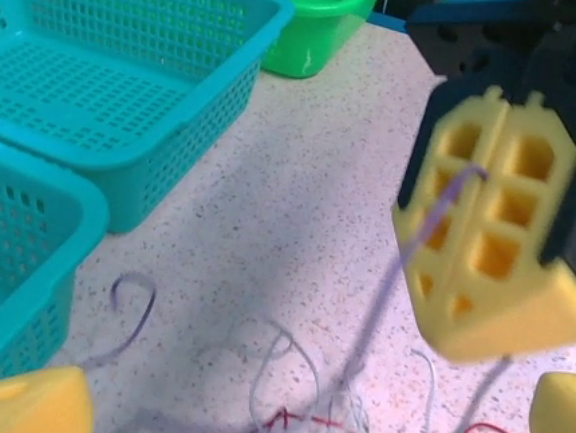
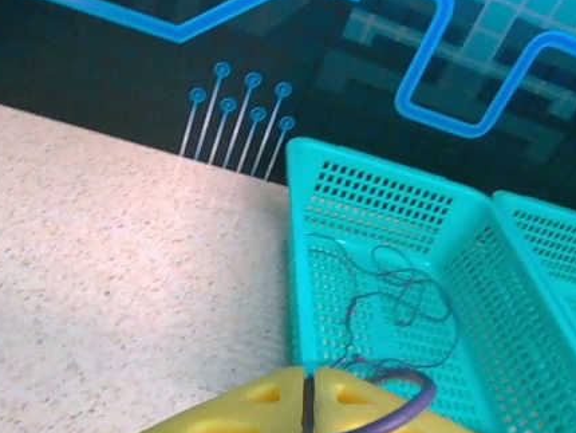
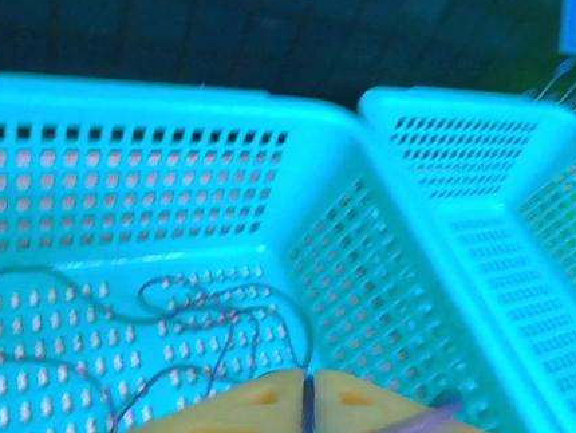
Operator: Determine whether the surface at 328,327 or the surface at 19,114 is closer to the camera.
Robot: The surface at 19,114 is closest.
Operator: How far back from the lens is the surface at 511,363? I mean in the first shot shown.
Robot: Depth: 13 inches.
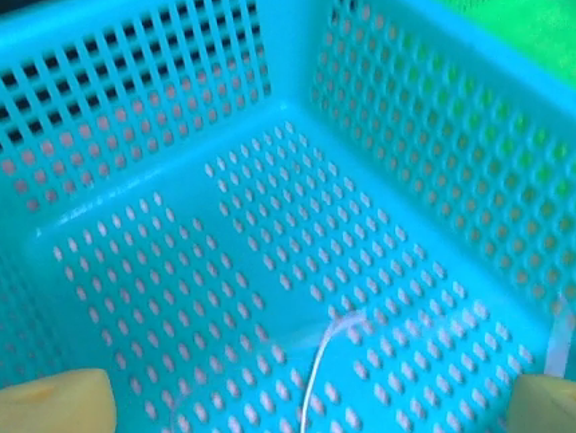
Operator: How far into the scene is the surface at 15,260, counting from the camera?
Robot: Close to 11 inches.
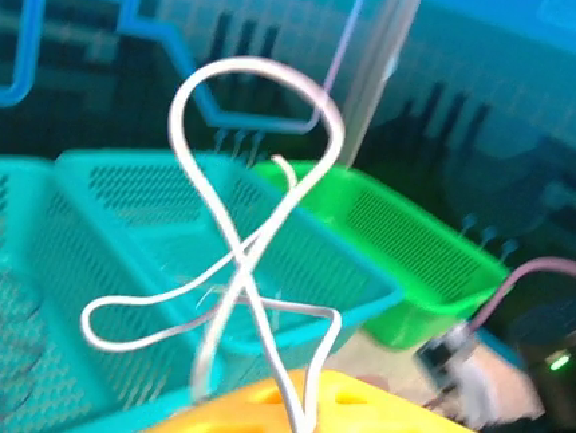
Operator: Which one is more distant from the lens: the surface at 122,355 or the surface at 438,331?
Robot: The surface at 438,331 is further away.
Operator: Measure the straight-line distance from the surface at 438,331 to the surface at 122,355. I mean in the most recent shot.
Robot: I'd say 17 inches.
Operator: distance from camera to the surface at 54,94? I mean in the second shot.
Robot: It's roughly 24 inches from the lens.
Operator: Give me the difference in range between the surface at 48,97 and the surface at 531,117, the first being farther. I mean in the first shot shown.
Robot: Close to 15 inches.
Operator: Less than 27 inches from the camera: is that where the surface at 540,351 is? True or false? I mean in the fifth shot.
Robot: True.
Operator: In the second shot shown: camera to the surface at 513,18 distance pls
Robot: Roughly 22 inches from the viewpoint.
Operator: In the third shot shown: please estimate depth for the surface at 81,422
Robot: Maybe 10 inches.
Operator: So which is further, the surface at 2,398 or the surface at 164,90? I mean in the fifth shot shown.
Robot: It would be the surface at 164,90.
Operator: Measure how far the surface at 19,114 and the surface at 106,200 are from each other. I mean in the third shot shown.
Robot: The distance is about 3 inches.
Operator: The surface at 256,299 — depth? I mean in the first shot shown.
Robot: Its depth is about 14 inches.
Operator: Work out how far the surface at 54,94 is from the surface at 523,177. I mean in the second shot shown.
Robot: Roughly 23 inches in a straight line.
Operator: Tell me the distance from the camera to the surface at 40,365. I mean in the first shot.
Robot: Roughly 12 inches.
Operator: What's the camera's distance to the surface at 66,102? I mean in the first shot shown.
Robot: Roughly 19 inches.
